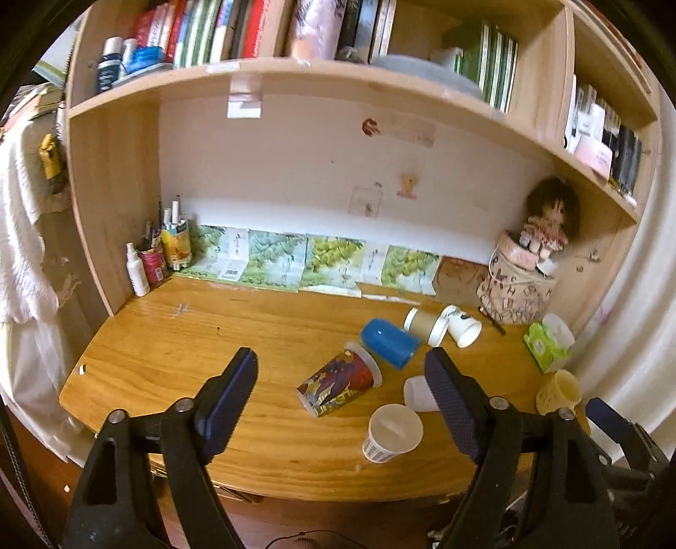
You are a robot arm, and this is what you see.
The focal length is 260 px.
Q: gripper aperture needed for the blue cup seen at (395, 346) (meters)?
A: 0.064 meters
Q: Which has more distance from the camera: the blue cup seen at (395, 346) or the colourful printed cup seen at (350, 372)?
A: the blue cup
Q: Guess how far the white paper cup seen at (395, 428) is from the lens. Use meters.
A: 0.292 meters
